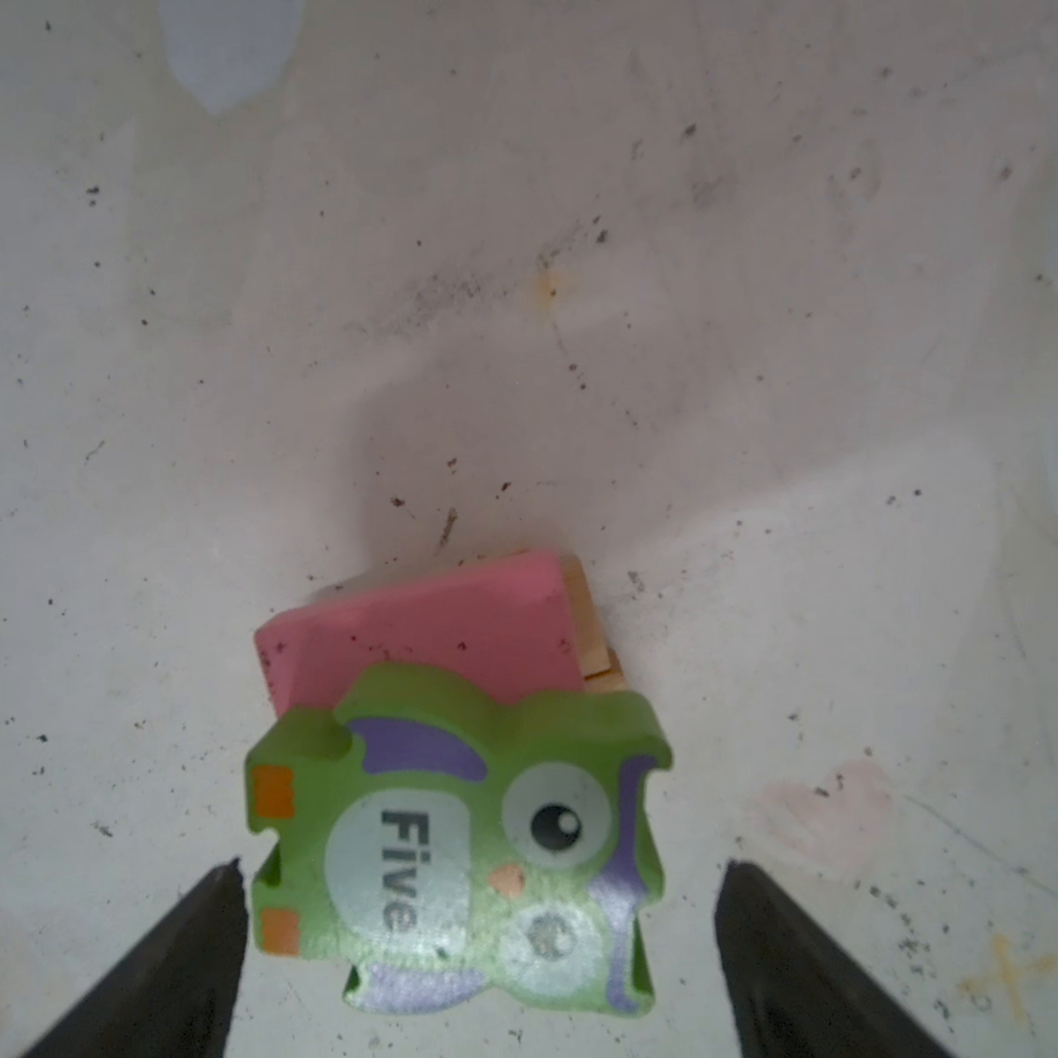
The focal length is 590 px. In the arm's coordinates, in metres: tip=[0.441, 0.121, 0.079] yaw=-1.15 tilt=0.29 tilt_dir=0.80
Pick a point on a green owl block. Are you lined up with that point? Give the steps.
Green owl block: at (466, 868)
Where the gripper would land: (478, 882)
Error right in the picture ~ -0.001 m
Error up in the picture ~ 0.002 m
Picture right, in the arm's axes = (cos(yaw), sin(yaw)) = (cos(-1.15), sin(-1.15)) = (0.408, -0.913)
Picture up, in the arm's axes = (-sin(yaw), cos(yaw)) = (0.913, 0.408)
Move = error right * picture right + error up * picture up = -0.001 * (0.408, -0.913) + 0.002 * (0.913, 0.408) = (0.001, 0.002) m
Goal = tip + move = (0.441, 0.121) + (0.001, 0.002) = (0.442, 0.123) m
Length of the move = sqrt(0.001**2 + 0.002**2) = 0.002 m
Lined up (within 0.02 m)? 0.002 < 0.02, so yes
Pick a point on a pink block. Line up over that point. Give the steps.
Pink block: at (484, 622)
Where the gripper would land: (478, 882)
Error right in the picture ~ -0.001 m
Error up in the picture ~ 0.035 m
Picture right, in the arm's axes = (cos(yaw), sin(yaw)) = (cos(-1.15), sin(-1.15)) = (0.408, -0.913)
Picture up, in the arm's axes = (-sin(yaw), cos(yaw)) = (0.913, 0.408)
Move = error right * picture right + error up * picture up = -0.001 * (0.408, -0.913) + 0.035 * (0.913, 0.408) = (0.032, 0.015) m
Goal = tip + move = (0.441, 0.121) + (0.032, 0.015) = (0.473, 0.136) m
Length of the move = sqrt(0.032**2 + 0.015**2) = 0.035 m
Lined up already (within 0.02 m)? 0.035 >= 0.02, so no
